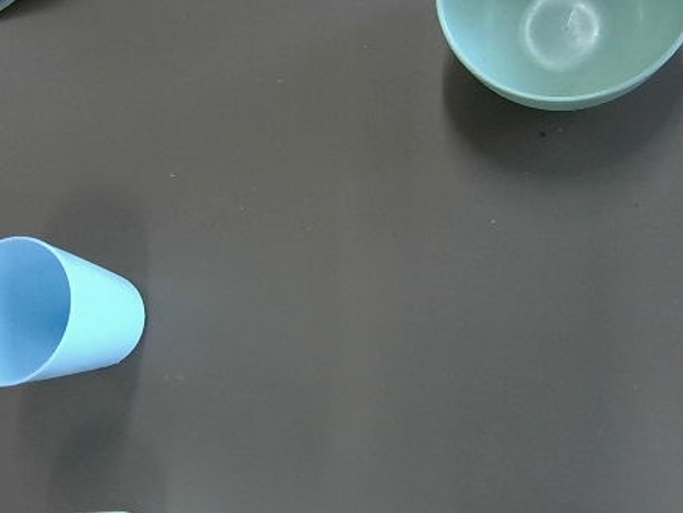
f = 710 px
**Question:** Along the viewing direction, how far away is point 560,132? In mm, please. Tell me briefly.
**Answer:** The distance from the camera to point 560,132 is 391 mm.

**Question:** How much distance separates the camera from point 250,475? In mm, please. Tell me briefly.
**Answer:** From the lens, point 250,475 is about 414 mm away.

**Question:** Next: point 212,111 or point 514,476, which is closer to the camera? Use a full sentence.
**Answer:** Between point 514,476 and point 212,111, the nearer to the camera turns out to be point 514,476.

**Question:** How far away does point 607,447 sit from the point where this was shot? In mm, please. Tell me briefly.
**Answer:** Judging by eye, point 607,447 is 357 mm from the camera.

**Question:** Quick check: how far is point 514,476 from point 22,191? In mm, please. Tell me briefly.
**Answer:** Straight-line distance, point 514,476 to point 22,191: 366 mm.

